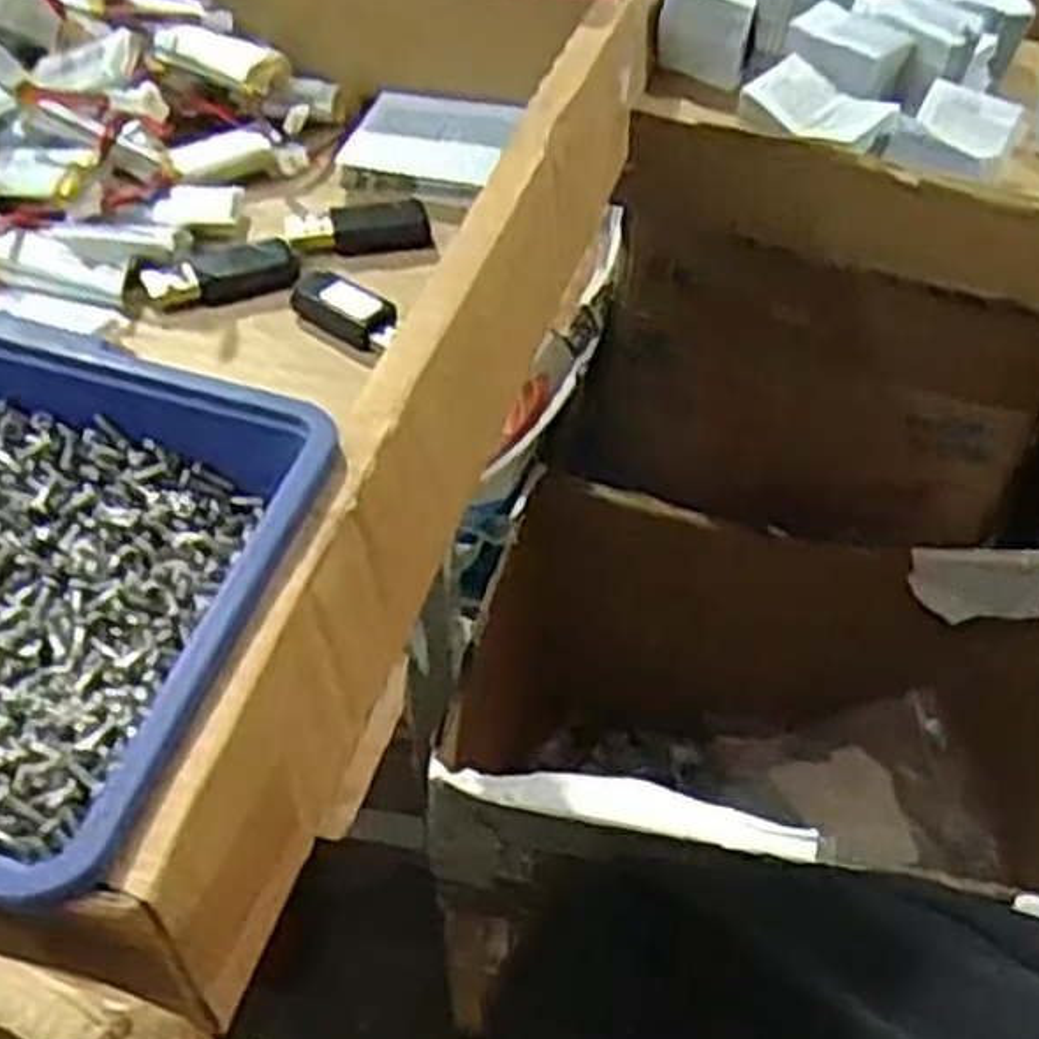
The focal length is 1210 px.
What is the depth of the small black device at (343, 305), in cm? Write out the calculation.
Opposite edges: (294, 284), (390, 335)
Physical span ≈ 3.2 cm
Span in the image = √((390 - 294)² + (335 - 284)²) = 109 px
Depth = focal length × physical span / span in the image = 1210 × 3.2 / 109 = 35.5 cm
